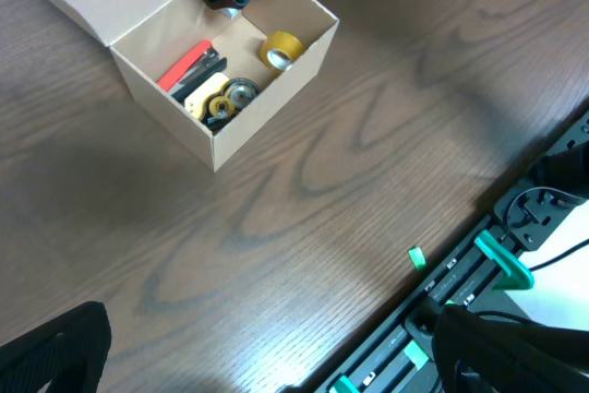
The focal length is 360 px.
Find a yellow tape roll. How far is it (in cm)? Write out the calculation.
Pixel: (281, 48)
Edge pixels: (266, 65), (294, 37)
Apparent span = sqrt((294 - 266)^2 + (65 - 37)^2) = 40 px
Real span ≈ 4.9 cm
Depth = focal length * real span / apparent span = 360 * 4.9 / 40 = 44.1 cm
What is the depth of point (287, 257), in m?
0.40
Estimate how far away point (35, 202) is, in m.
0.38
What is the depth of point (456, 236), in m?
0.43
